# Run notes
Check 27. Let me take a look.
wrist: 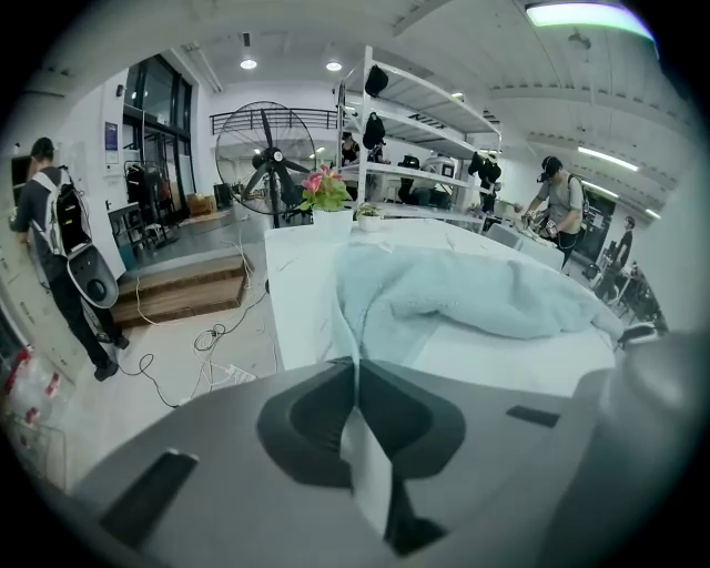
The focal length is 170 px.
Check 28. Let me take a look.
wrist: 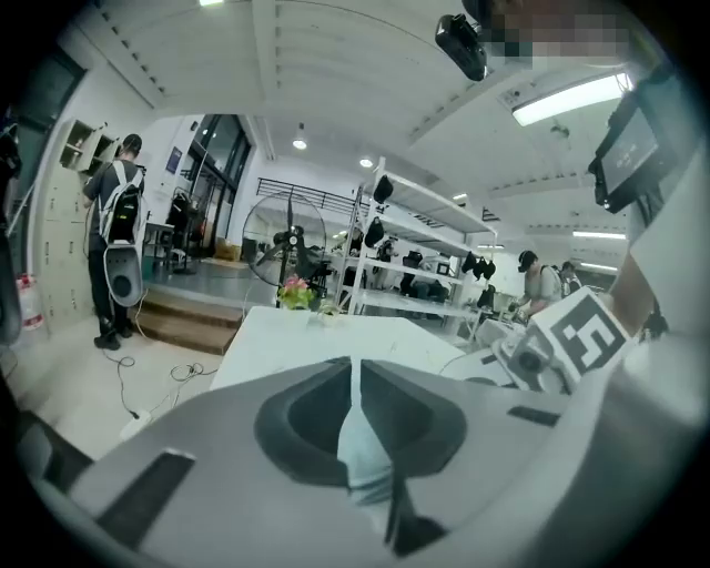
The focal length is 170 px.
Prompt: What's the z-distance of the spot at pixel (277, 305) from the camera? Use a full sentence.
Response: From where the picture was taken, the spot at pixel (277, 305) is about 1.444 m away.

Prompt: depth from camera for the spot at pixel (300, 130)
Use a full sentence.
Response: In camera coordinates, the spot at pixel (300, 130) has a depth of 4.283 m.

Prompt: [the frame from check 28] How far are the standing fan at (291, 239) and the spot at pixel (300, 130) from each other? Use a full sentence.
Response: Going straight from the standing fan at (291, 239) to the spot at pixel (300, 130) covers 5.658 m.

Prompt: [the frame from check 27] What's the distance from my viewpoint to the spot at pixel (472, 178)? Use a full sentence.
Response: Measured from the camera, the spot at pixel (472, 178) is 1.873 m away.

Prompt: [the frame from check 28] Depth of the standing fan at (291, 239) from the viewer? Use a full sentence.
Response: The camera sees the standing fan at (291, 239) at a depth of 1.261 m.

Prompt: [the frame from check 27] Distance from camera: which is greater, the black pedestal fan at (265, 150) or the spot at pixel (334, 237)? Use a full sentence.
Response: Of the black pedestal fan at (265, 150) and the spot at pixel (334, 237), the one sitting further away is the black pedestal fan at (265, 150).

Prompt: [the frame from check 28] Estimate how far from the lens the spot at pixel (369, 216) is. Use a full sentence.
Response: The estimated depth of the spot at pixel (369, 216) from the camera is 1.409 m.

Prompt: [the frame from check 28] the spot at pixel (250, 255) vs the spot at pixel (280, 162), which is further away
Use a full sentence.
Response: Between the spot at pixel (250, 255) and the spot at pixel (280, 162), the object deeper in the scene is the spot at pixel (280, 162).

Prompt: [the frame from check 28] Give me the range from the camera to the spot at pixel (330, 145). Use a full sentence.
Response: The spot at pixel (330, 145) is at a depth of 5.127 m.

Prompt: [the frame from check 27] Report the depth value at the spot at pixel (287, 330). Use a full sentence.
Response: The spot at pixel (287, 330) sits 0.150 m from the camera.

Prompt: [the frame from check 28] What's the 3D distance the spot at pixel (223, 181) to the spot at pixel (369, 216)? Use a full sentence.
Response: The distance separating the spot at pixel (223, 181) and the spot at pixel (369, 216) is roughly 5.398 m.

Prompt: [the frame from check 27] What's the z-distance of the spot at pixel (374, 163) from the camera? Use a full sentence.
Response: The distance from the camera to the spot at pixel (374, 163) is 1.121 m.

